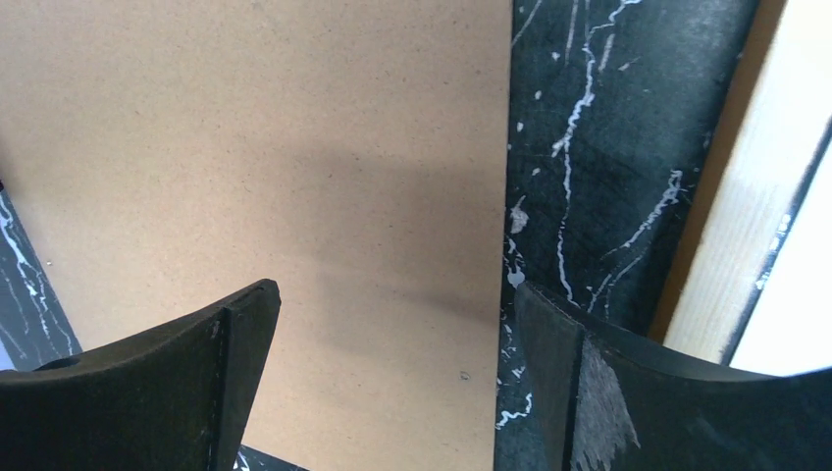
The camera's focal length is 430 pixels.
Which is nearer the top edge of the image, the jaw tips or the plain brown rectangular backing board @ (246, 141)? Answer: the plain brown rectangular backing board @ (246, 141)
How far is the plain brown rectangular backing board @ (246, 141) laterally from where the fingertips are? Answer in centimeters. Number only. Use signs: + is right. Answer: -6.1
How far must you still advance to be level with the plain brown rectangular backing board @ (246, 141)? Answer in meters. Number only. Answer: 0.061
